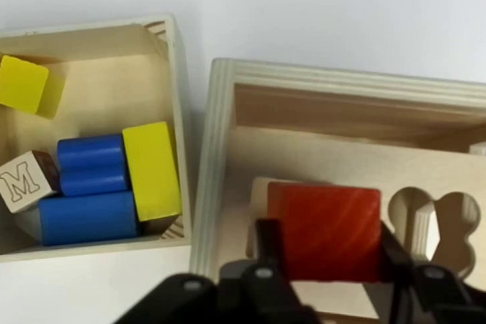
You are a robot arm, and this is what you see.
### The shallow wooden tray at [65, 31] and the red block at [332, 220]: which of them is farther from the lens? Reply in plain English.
The shallow wooden tray lies farther out.

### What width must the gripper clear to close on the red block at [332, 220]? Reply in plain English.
It's about 1.2 inches across.

